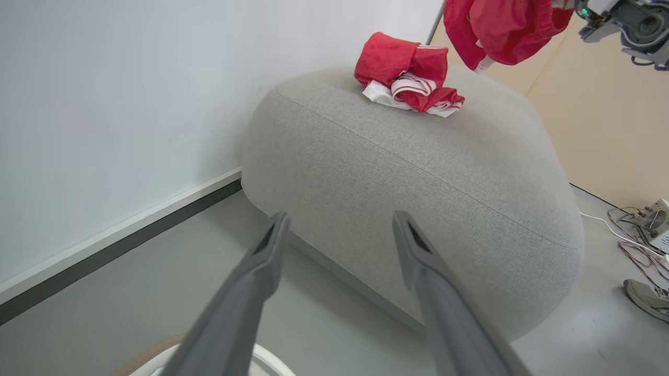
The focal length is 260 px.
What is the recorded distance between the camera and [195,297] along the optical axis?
0.454 meters

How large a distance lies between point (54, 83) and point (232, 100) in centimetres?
27.8

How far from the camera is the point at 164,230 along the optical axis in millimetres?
533

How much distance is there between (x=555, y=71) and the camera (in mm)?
1121

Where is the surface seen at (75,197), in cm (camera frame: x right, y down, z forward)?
(-38.1, -0.2, 35.6)

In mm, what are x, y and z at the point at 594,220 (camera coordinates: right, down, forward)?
(1222, 102, 1145)

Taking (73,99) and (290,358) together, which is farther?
(290,358)

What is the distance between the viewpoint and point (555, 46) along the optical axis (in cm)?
107.1

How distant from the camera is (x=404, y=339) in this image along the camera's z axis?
0.503 metres

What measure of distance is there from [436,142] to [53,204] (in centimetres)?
54.9

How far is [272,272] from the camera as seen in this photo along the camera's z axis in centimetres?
8.5

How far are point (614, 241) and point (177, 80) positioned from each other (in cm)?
164.8

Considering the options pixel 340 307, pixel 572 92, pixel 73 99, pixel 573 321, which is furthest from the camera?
pixel 572 92

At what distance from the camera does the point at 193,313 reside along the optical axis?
1.420 feet

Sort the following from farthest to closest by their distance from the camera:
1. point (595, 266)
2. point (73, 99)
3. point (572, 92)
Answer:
point (572, 92)
point (595, 266)
point (73, 99)

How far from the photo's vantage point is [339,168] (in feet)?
1.235

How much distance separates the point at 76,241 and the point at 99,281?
8.4 cm

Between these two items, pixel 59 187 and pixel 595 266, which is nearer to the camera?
pixel 59 187

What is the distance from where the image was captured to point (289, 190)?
0.437m

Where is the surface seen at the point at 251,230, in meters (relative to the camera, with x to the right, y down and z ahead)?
(-0.198, 0.073, 0.603)

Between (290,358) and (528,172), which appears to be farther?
(290,358)

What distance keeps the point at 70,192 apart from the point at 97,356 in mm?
242
